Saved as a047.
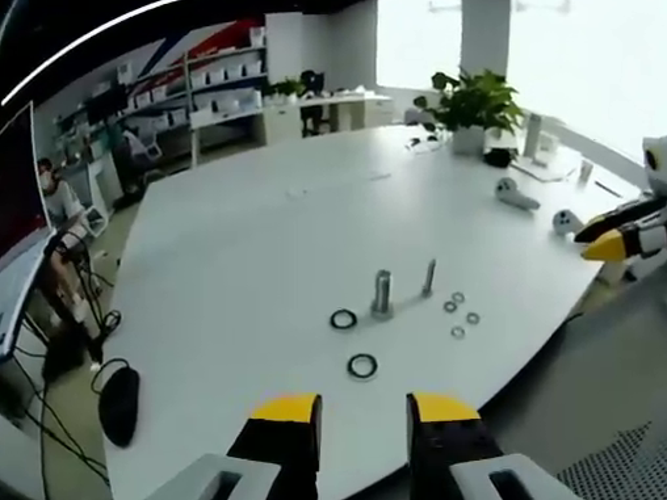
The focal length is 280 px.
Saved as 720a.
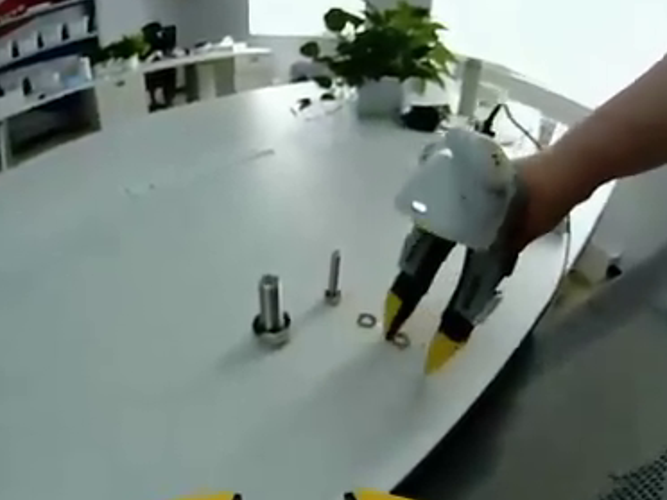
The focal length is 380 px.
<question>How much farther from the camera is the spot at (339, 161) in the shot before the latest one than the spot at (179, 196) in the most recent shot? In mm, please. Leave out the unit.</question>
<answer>301</answer>
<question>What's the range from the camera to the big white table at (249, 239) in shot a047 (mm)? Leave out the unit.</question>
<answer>543</answer>
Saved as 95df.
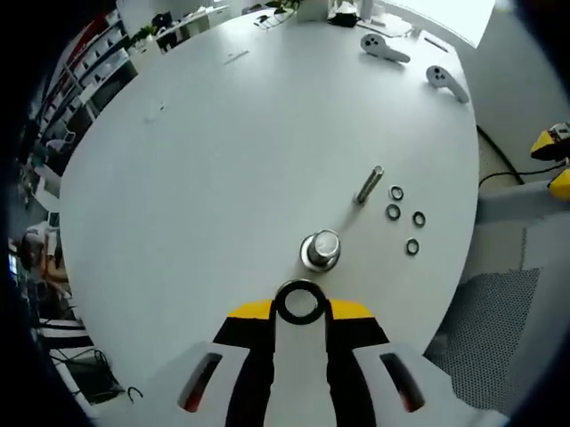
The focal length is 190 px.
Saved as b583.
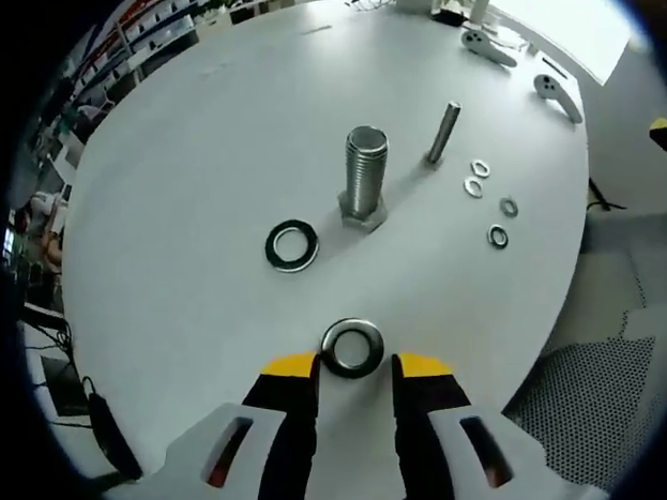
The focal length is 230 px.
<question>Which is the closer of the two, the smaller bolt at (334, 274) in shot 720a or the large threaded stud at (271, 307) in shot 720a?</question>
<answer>large threaded stud</answer>
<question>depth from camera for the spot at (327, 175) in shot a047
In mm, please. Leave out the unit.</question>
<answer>793</answer>
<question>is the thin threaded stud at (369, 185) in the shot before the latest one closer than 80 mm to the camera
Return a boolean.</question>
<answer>false</answer>
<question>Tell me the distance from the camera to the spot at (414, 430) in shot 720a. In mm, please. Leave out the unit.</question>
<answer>284</answer>
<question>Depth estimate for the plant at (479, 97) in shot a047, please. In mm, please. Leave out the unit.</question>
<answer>792</answer>
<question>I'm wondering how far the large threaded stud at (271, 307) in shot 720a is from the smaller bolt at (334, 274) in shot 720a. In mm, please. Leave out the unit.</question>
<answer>83</answer>
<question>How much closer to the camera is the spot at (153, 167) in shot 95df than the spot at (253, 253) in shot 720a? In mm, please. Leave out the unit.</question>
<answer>238</answer>
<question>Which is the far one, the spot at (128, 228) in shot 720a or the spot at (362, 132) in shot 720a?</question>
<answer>spot at (362, 132) in shot 720a</answer>
